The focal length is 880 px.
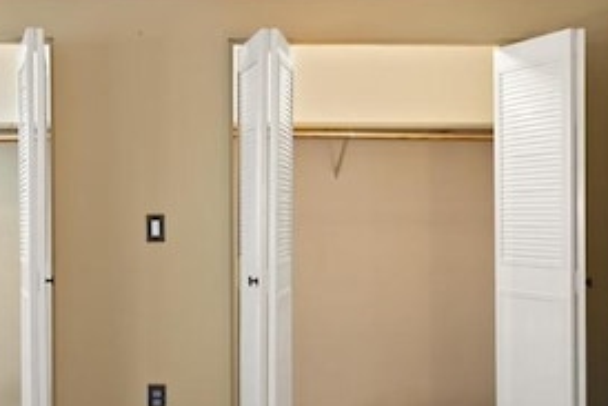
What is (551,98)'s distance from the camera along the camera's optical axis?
386 cm

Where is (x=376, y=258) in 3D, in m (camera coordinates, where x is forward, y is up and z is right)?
(4.97, -0.31, 0.39)

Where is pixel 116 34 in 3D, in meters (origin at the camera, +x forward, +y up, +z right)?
(3.93, 0.77, -0.86)

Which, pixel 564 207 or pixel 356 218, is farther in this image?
pixel 356 218

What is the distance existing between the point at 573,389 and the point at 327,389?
154 cm

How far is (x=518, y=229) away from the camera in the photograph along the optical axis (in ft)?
13.2

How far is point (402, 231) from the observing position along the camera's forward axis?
16.4 feet

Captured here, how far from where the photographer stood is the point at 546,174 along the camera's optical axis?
12.7 ft

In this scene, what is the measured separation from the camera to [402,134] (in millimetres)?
4862

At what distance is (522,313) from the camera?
4.01m

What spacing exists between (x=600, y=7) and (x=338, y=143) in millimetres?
1440

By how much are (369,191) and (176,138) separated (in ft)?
4.55

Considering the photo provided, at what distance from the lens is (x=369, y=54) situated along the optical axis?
16.0ft

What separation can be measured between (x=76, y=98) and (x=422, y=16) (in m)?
1.64

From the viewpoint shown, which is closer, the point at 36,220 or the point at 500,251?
the point at 36,220

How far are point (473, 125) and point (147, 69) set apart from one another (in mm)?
1886

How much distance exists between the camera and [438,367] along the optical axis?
5011 mm

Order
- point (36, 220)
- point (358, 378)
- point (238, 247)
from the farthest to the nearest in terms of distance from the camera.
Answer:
1. point (358, 378)
2. point (238, 247)
3. point (36, 220)

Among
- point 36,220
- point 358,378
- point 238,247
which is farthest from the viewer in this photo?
point 358,378

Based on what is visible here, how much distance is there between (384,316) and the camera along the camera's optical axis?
4.98 metres

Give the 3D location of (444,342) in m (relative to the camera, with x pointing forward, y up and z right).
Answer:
(5.03, -0.78, 0.77)

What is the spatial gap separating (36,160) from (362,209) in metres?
2.11
